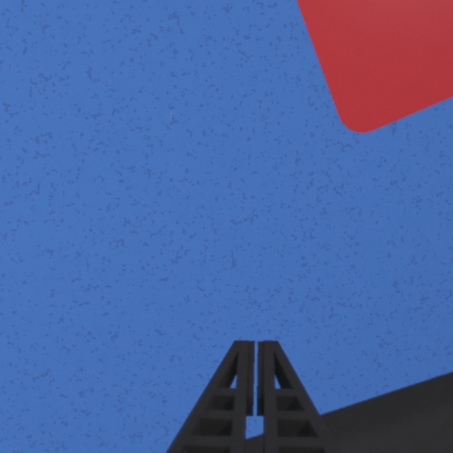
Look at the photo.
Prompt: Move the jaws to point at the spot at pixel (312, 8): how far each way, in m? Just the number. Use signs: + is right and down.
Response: [+0.027, -0.096]

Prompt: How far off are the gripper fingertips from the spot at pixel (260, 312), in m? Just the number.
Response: 0.150

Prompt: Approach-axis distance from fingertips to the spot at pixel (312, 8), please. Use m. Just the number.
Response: 0.159

